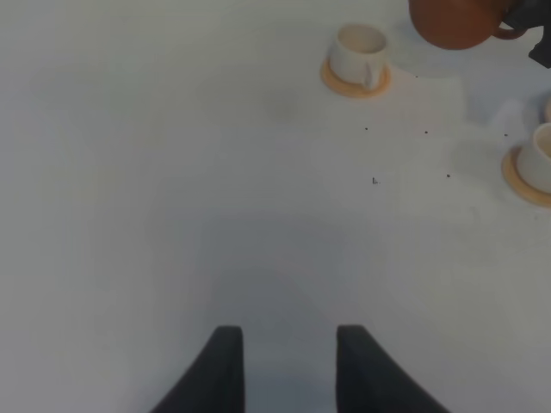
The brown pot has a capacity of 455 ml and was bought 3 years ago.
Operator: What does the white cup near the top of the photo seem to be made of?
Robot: Glazed ceramic
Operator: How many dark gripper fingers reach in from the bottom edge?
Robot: Two
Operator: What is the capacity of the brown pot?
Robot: 455 ml
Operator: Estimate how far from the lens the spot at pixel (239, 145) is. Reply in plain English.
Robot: The camera's distance to the spot at pixel (239, 145) comes out to 505 millimetres.
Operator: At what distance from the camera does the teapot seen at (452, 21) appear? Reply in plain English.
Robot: In camera coordinates, the teapot seen at (452, 21) has a depth of 472 millimetres.
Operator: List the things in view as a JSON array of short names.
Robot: ["white cups", "tan round coasters", "brown pot", "pale tabletop", "dark gripper fingers"]
